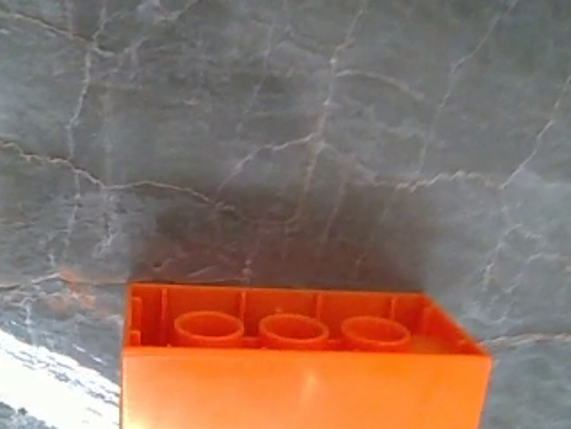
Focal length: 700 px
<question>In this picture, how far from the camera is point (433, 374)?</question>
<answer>Point (433, 374) appears at a camera distance of 12.1 cm.</answer>
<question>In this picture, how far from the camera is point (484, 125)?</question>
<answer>Point (484, 125) appears at a camera distance of 14.5 cm.</answer>
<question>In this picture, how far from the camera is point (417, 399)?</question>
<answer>Point (417, 399) appears at a camera distance of 12.2 cm.</answer>
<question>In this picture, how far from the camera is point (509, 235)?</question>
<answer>Point (509, 235) appears at a camera distance of 15.3 cm.</answer>
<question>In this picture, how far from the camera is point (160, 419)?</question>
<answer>Point (160, 419) appears at a camera distance of 11.3 cm.</answer>
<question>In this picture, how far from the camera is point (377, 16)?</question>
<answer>Point (377, 16) appears at a camera distance of 13.6 cm.</answer>
